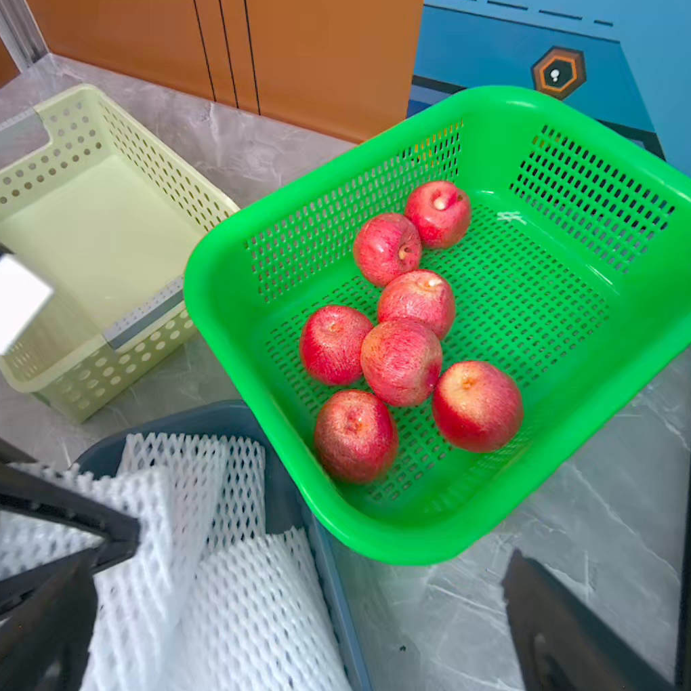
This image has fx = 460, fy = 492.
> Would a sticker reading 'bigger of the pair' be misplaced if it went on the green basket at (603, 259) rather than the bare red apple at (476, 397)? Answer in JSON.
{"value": "no"}
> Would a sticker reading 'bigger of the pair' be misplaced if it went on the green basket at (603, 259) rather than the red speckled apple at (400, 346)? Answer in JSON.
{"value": "no"}
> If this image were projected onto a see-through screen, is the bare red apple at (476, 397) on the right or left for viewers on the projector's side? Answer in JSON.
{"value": "right"}
